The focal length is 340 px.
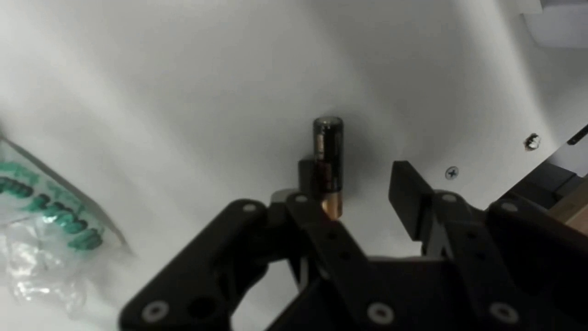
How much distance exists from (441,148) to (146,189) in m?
0.151

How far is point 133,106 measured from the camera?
0.470ft

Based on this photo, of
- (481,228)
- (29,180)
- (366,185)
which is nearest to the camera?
(481,228)

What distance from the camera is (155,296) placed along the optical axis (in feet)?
0.261

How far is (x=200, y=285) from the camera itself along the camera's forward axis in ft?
0.272

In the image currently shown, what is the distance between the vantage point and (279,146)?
162 millimetres

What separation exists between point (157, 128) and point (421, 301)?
12.3cm

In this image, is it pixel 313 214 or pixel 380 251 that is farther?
pixel 380 251

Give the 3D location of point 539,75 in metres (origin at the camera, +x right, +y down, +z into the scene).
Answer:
(0.128, -0.048, 0.177)

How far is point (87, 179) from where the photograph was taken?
15.0cm

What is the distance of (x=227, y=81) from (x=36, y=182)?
88 mm

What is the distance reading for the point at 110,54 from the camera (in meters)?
0.135

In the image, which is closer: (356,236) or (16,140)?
(16,140)

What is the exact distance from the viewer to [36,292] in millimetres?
163

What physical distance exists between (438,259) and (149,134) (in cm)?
12.4

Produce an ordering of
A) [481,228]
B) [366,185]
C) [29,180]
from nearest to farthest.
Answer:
[481,228], [29,180], [366,185]

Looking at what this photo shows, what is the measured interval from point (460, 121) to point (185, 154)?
14.0 cm

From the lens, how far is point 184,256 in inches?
3.66

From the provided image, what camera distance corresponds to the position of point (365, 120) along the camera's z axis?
0.546ft

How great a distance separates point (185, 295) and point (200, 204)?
0.088m

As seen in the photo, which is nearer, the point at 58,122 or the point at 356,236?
the point at 58,122

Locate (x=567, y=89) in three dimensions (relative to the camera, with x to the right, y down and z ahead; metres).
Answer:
(0.148, -0.042, 0.183)

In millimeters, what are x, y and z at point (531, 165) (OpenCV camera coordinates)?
(138, -1, 197)
